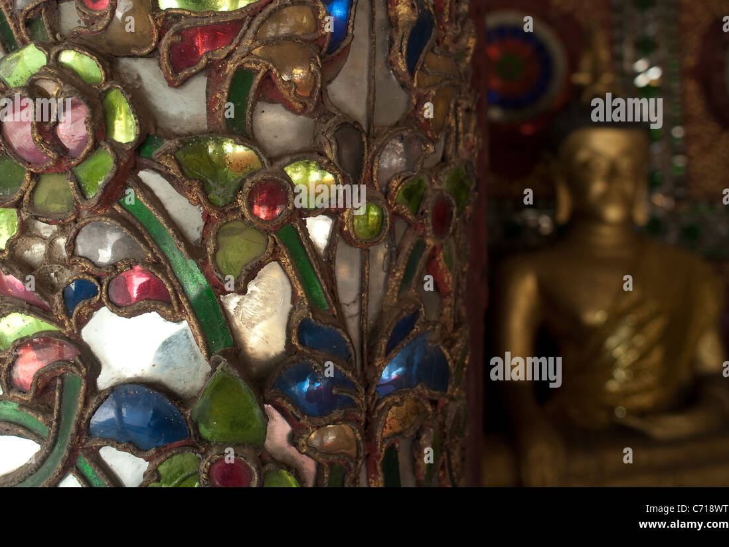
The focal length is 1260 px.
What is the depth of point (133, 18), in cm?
62.6
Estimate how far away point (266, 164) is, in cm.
63.4
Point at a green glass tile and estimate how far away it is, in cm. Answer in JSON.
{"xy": [186, 279], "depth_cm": 63.1}
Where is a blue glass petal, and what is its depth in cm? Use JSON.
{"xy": [139, 418], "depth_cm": 62.5}
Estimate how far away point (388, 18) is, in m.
0.686
